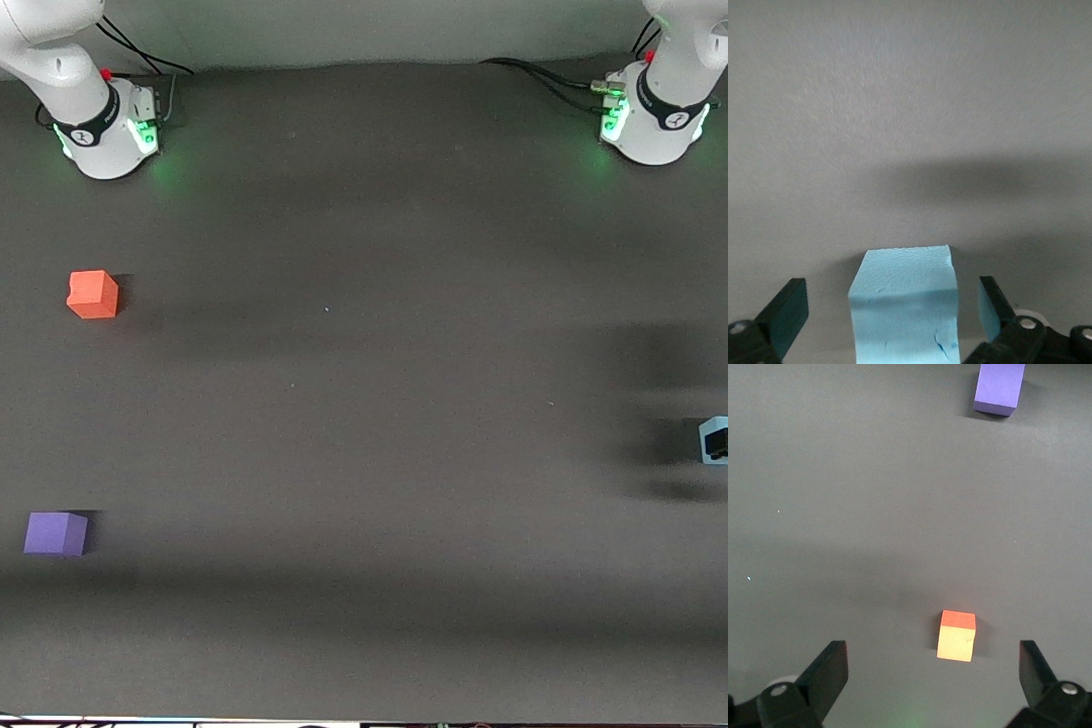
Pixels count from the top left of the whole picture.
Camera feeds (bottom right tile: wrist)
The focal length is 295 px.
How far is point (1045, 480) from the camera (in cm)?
48.9
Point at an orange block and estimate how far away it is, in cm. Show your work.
Pixel: (956, 636)
Edges: (954, 659), (960, 612)
Size in the image = sqrt((960 - 954)^2 + (659 - 612)^2) = 47 px
True size ≈ 8.2 cm
Depth = focal length * true size / size in the image = 295 * 8.2 / 47 = 51.5 cm
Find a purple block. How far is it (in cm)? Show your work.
Pixel: (999, 389)
Edges: (977, 383), (1019, 391)
Size in the image = sqrt((1019 - 977)^2 + (391 - 383)^2) = 43 px
True size ≈ 6.1 cm
Depth = focal length * true size / size in the image = 295 * 6.1 / 43 = 41.8 cm
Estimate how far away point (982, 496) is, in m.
0.501
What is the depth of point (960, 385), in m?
0.466
